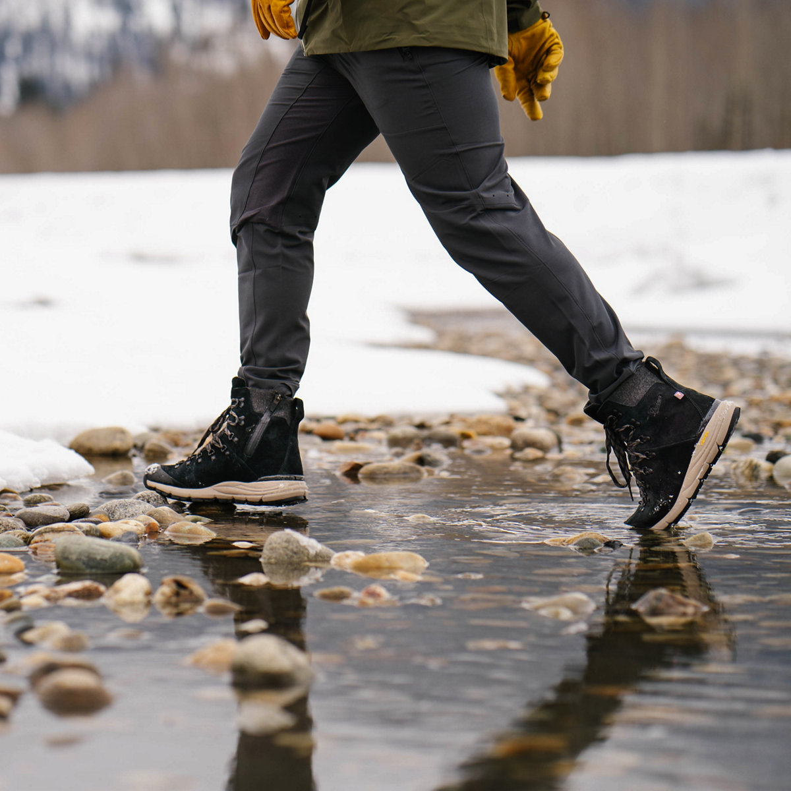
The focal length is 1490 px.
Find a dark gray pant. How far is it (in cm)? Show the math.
Location: (439, 180)
Edges: (253, 136), (639, 354)
Size in pixels = √((639 - 253)² + (354 - 136)²) = 443 px
Actual size ≈ 78.6 cm
Distance from the camera = focal length · actual size / size in pixels = 1490 · 78.6 / 443 = 264.4 cm
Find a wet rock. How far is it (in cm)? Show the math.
Location: (381, 564)
Edges: (332, 561), (427, 565)
Size in pixels = √((427 - 332)² + (565 - 561)²) = 95 px
Actual size ≈ 15.0 cm
Distance from the camera = focal length · actual size / size in pixels = 1490 · 15.0 / 95 = 235.3 cm
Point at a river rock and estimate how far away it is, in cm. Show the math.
Location: (94, 556)
Edges: (55, 551), (142, 561)
Size in pixels = √((142 - 55)² + (561 - 551)²) = 88 px
Actual size ≈ 13.7 cm
Distance from the camera = focal length · actual size / size in pixels = 1490 · 13.7 / 88 = 232.0 cm
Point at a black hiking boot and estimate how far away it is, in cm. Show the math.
Location: (663, 440)
Edges: (653, 358), (669, 526)
Size in pixels = √((669 - 653)² + (526 - 358)²) = 169 px
Actual size ≈ 29.9 cm
Distance from the camera = focal length · actual size / size in pixels = 1490 · 29.9 / 169 = 263.6 cm
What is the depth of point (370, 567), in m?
2.358
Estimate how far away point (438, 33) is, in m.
2.564
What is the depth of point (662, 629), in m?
2.102
